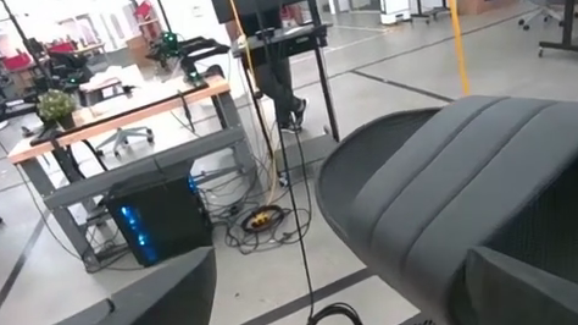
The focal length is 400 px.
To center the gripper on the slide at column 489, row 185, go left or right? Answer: Right.
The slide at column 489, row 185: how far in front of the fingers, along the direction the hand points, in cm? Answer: 2.2 centimetres.
